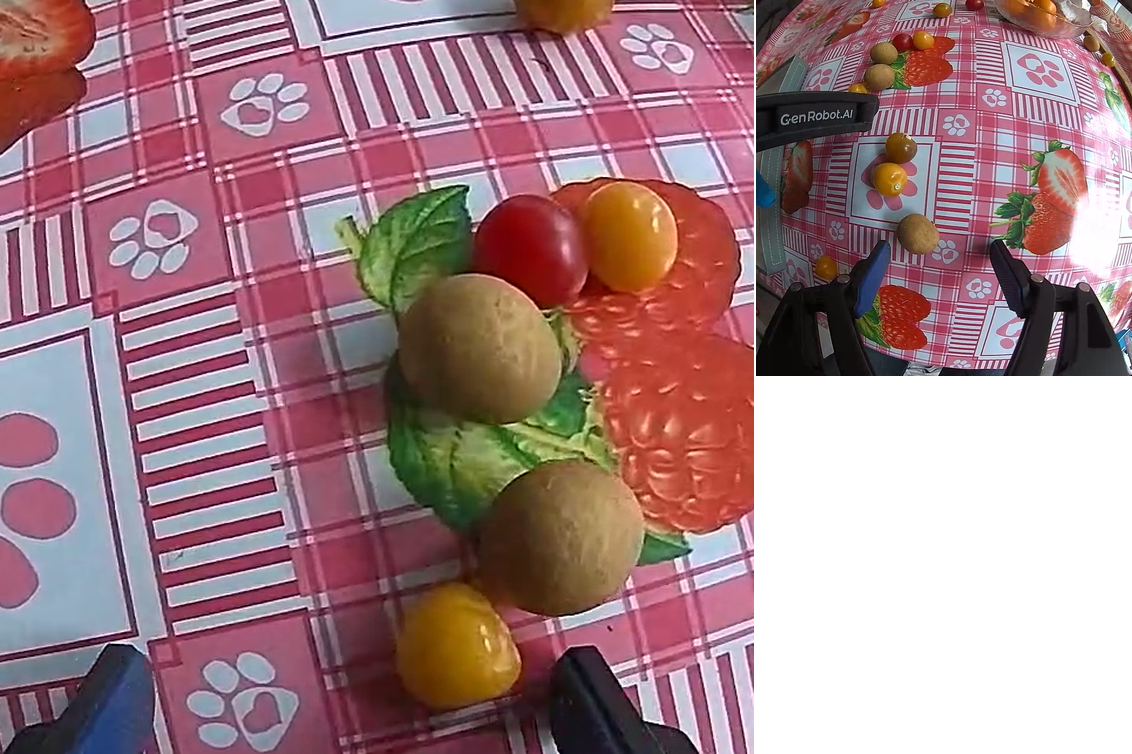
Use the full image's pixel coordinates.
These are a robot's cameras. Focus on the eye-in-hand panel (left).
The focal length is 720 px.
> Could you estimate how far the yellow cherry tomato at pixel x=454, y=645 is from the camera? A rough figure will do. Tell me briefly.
Looks like 0.11 metres.
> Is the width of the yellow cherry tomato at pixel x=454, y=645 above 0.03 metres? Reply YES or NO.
NO
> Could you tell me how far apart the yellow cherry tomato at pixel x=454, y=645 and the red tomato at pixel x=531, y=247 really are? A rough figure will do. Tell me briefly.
Close to 0.07 metres.
